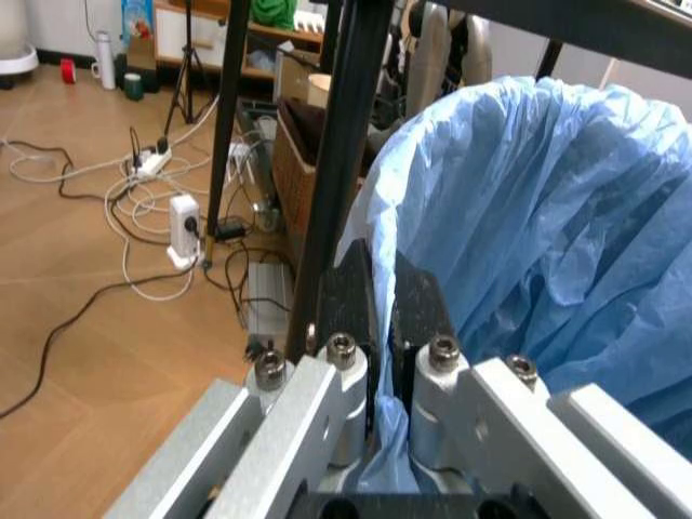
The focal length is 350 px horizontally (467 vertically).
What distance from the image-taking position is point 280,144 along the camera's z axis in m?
1.243

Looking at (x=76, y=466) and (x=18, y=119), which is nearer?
(x=76, y=466)

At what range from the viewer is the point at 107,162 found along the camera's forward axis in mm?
1425

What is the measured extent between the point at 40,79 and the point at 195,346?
1.743 meters

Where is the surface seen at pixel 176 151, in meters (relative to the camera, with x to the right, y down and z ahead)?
(-0.781, -0.377, 1.615)

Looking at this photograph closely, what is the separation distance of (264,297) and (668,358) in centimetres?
95.2

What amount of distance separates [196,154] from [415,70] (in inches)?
41.25

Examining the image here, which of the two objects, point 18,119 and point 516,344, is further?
point 18,119

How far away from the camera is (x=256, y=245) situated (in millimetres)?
1275

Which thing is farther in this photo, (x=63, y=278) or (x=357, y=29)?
(x=63, y=278)

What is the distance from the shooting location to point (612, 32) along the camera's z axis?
0.361 metres

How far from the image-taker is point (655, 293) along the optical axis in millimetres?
169

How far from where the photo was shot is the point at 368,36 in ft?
1.017

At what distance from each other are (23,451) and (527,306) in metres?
0.910

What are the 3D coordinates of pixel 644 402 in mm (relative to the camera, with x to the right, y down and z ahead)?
(158, 56, 183)

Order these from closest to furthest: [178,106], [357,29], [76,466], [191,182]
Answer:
[357,29]
[76,466]
[191,182]
[178,106]

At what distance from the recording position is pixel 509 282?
0.200 meters

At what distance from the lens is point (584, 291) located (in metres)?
0.192

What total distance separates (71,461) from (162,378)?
8.09 inches

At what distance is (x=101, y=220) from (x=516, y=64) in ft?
6.906

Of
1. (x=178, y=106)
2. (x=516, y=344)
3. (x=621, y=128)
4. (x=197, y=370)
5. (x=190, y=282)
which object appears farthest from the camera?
(x=178, y=106)

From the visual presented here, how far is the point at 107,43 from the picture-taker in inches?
73.90

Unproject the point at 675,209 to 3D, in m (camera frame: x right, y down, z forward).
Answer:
(0.156, -0.018, 0.164)
